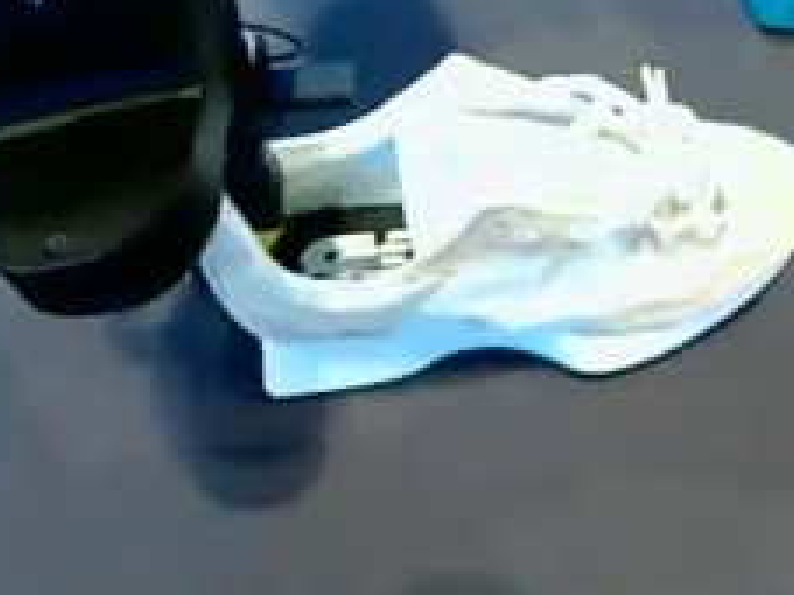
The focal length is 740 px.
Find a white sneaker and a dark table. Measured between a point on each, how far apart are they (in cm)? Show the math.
White sneaker: at (547, 246), depth ~ 27.7 cm
Dark table: at (743, 526), depth ~ 33.4 cm
Gap across the image ~ 15.6 cm
Depth gap = 33.4 - 27.7 = 5.7 cm
Total distance = sqrt(gap across the image**2 + depth gap**2) = sqrt(15.6**2 + 5.7**2) = 16.6 cm
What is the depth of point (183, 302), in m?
0.358
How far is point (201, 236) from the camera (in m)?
0.168
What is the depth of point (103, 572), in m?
0.309
